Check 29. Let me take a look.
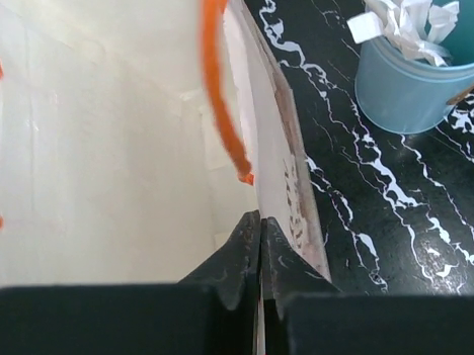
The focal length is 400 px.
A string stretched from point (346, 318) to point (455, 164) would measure 41.3 centimetres.
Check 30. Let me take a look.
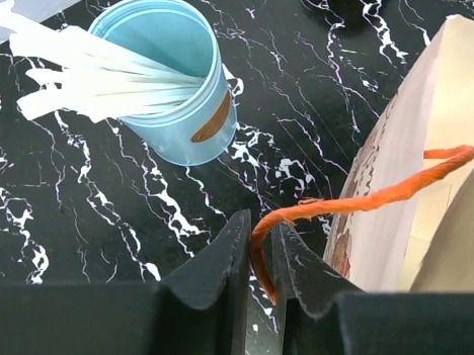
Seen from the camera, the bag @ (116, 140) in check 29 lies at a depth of 28.2 centimetres.
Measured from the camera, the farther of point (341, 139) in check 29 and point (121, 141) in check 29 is point (341, 139) in check 29.
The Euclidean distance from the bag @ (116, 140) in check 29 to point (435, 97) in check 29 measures 24.4 centimetres.
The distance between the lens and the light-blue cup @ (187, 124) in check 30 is 32.8 centimetres.
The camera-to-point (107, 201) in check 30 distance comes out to 45.0 centimetres.
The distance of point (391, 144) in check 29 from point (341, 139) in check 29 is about 5.3 centimetres.
